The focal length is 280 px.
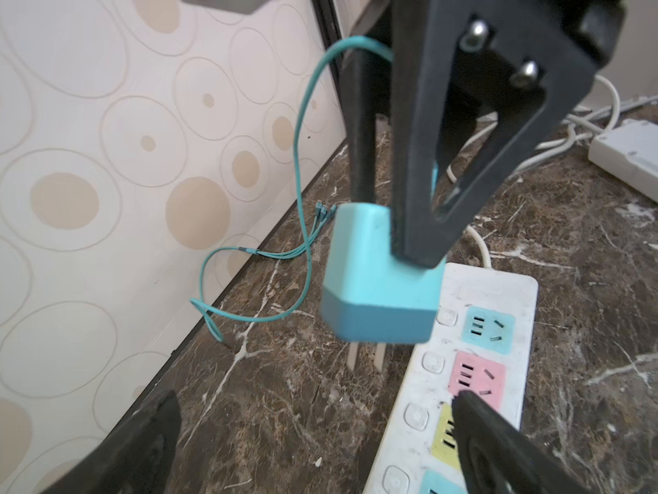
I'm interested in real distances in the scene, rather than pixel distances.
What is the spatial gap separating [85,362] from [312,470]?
0.302 meters

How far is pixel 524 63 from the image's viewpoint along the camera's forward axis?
0.084 m

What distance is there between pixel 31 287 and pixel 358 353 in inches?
13.88

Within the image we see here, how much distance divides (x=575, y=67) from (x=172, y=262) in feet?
1.440

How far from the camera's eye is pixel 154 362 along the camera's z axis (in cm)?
38.4

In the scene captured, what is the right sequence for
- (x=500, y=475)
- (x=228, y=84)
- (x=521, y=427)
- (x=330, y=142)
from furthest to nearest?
(x=330, y=142) > (x=228, y=84) > (x=521, y=427) > (x=500, y=475)

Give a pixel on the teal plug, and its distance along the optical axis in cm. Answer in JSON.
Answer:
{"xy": [378, 290], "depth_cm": 9.5}

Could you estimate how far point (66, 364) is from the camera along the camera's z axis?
0.309 metres

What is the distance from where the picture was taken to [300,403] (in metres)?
0.272

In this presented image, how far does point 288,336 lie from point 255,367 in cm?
4.9

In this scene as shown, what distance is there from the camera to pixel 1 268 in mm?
259

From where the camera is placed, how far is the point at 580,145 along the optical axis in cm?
37.7

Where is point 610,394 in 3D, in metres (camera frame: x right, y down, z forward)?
(0.201, 0.099, 0.207)

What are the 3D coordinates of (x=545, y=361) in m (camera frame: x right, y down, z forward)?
(0.175, 0.087, 0.232)

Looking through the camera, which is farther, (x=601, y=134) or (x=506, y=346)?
(x=601, y=134)

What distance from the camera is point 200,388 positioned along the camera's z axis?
32.2cm

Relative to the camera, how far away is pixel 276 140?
1.703 feet

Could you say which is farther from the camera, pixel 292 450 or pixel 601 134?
pixel 601 134
